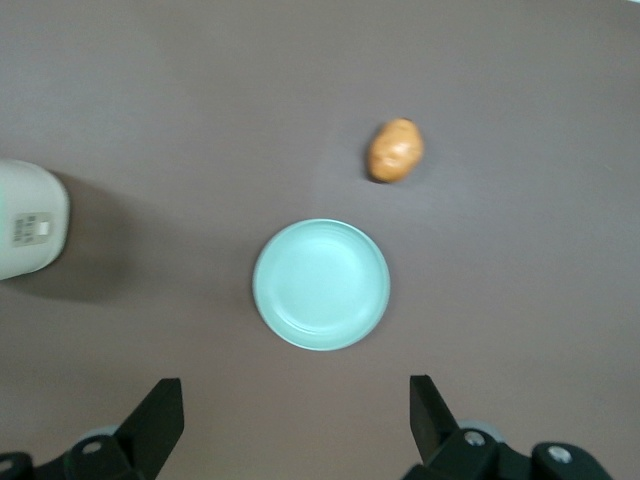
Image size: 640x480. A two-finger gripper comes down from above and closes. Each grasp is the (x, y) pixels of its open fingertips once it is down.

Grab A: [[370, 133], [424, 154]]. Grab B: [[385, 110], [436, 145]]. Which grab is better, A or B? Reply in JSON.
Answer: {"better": "A", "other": "slips"}

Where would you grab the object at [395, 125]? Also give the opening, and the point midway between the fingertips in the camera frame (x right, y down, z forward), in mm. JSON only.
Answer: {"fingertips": [[370, 133], [416, 170]], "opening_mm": 85, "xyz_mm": [100, -127, 554]}

